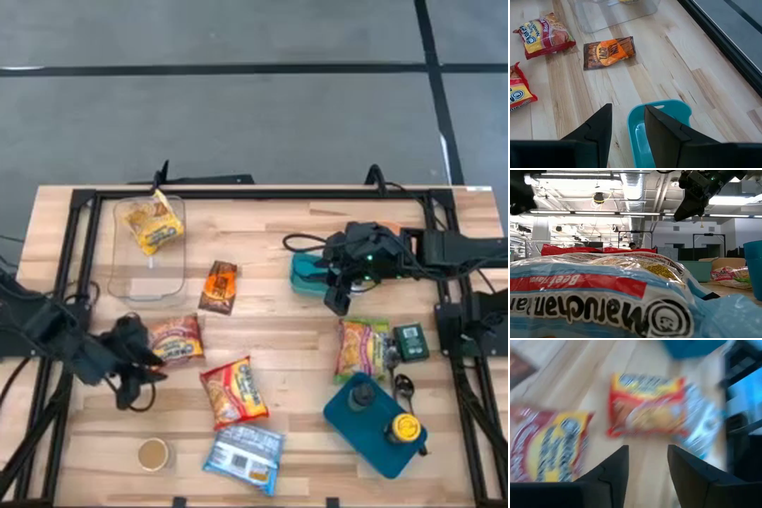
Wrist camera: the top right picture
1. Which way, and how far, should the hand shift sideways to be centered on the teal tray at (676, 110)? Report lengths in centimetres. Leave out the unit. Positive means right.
9.5
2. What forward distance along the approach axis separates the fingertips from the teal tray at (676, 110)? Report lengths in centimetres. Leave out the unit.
13.1
